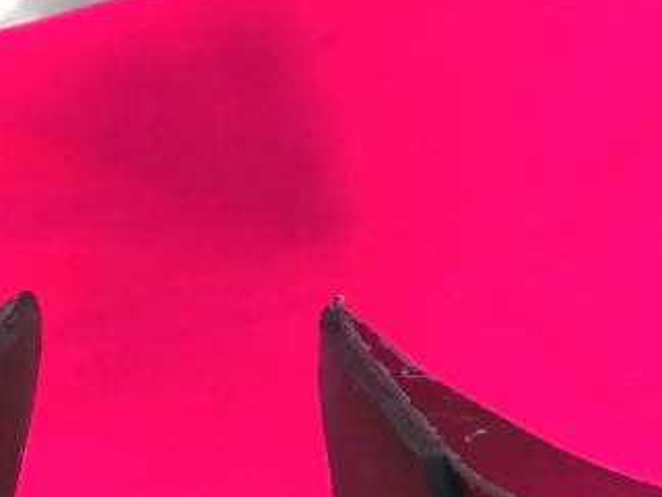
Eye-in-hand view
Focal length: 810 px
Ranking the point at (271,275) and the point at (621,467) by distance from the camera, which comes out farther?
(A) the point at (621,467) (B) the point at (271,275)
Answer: (A) the point at (621,467)
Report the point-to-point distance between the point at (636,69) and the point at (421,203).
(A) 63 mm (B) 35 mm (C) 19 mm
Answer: (A) 63 mm
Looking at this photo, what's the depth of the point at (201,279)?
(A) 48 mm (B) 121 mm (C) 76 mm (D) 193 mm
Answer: (D) 193 mm
